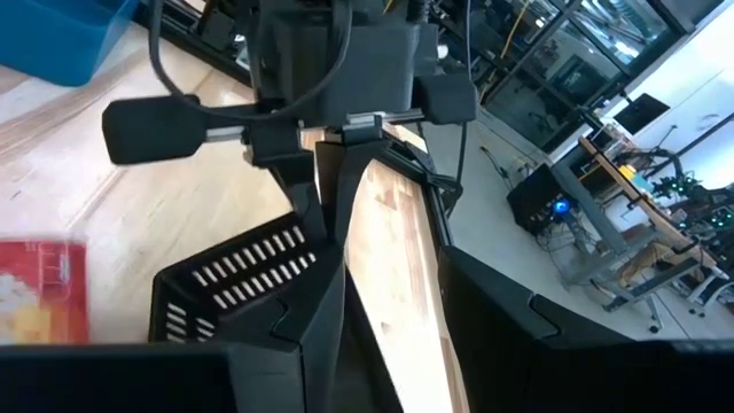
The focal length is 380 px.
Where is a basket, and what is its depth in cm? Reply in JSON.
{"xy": [208, 287], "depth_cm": 22.3}
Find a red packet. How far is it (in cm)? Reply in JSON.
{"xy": [41, 263], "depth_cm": 20.6}
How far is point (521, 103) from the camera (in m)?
4.290
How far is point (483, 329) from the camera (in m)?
0.078
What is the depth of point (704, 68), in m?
3.575
